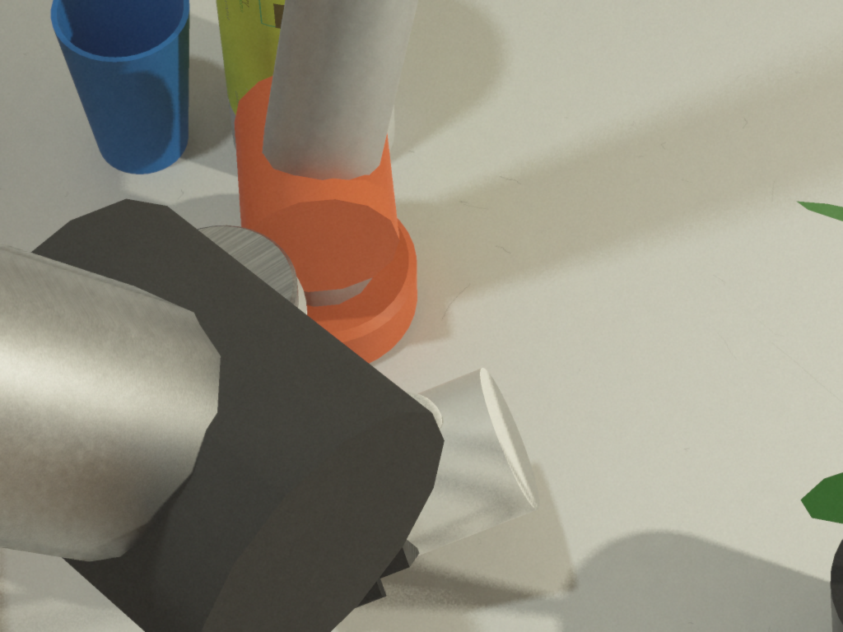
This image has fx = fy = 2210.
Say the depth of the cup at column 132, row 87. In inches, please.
44 inches from the camera.
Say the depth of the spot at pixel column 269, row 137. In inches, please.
40 inches from the camera.
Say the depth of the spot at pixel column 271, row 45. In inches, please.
42 inches from the camera.
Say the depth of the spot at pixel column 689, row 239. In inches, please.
46 inches from the camera.
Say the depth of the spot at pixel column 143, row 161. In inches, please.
46 inches from the camera.
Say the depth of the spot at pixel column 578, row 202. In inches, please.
46 inches from the camera.
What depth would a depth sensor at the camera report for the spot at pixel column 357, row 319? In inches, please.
Around 43 inches.
